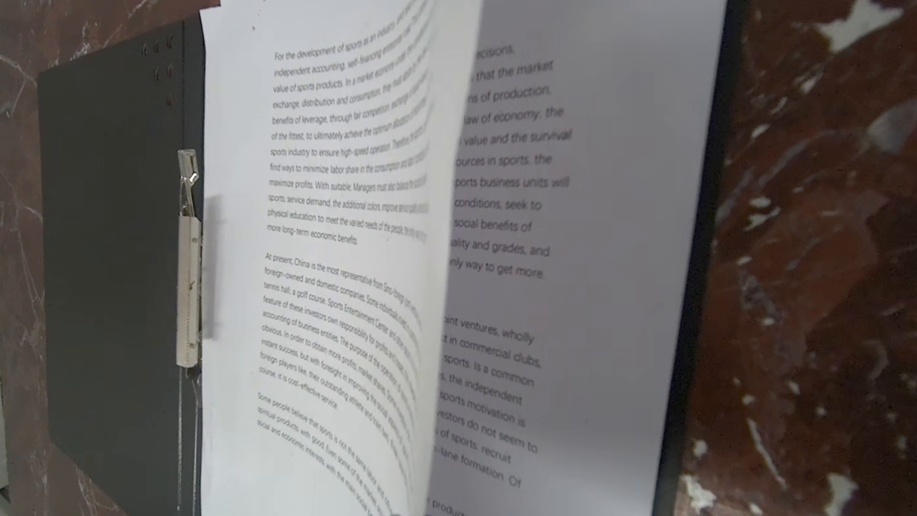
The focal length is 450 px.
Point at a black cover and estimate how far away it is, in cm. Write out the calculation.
Pixel: (119, 101)
Opposite edges: (121, 43), (121, 507)
Size in the image = 507 - 43 = 464 px
True size: about 30.7 cm
Distance = focal length * true size / size in the image = 450 * 30.7 / 464 = 29.8 cm
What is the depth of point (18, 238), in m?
0.443
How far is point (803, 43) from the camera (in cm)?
10.2
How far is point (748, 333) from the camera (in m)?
0.111
